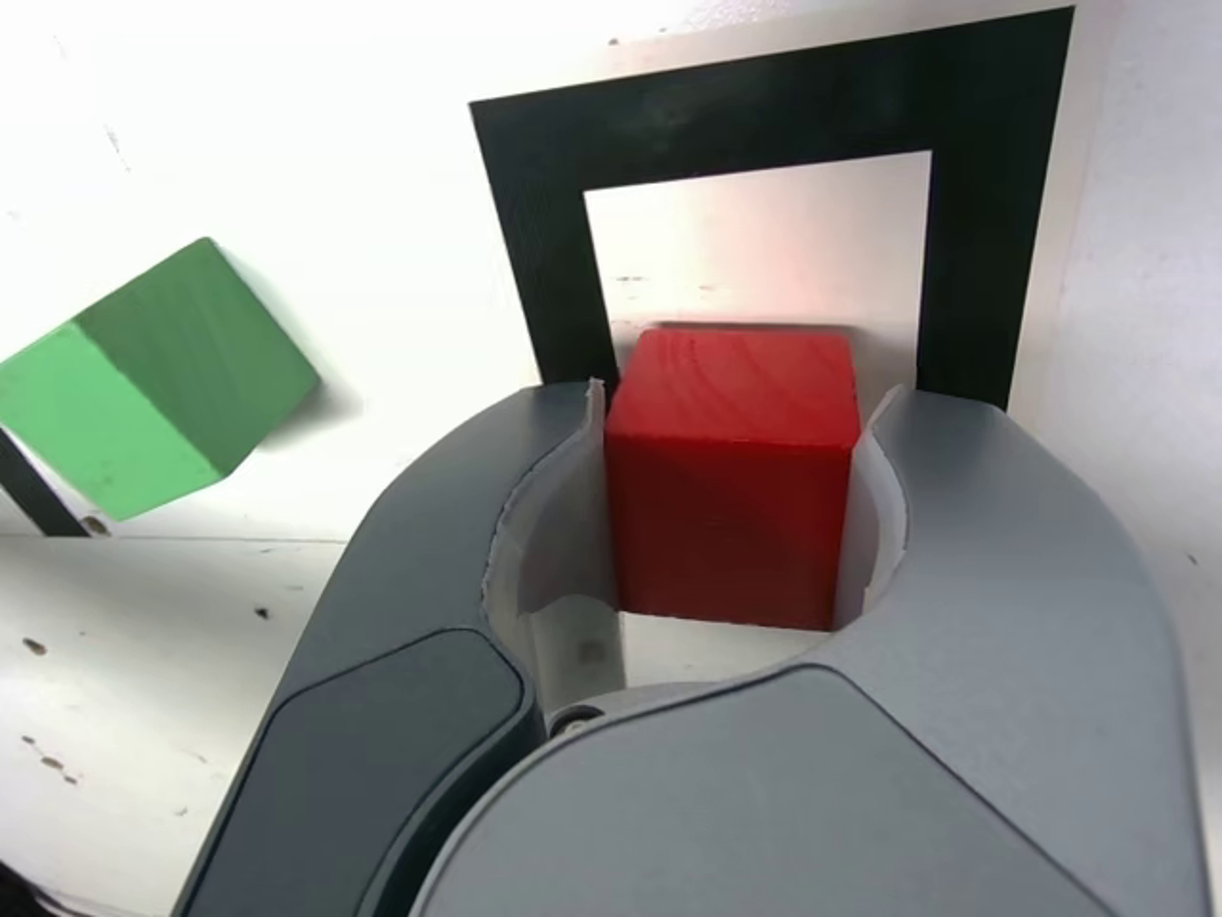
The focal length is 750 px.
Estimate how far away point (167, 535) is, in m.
0.23
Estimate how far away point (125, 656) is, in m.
0.29
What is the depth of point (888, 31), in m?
0.12
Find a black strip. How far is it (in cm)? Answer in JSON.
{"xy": [969, 94], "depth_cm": 11.9}
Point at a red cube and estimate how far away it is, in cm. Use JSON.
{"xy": [732, 425], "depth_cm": 11.4}
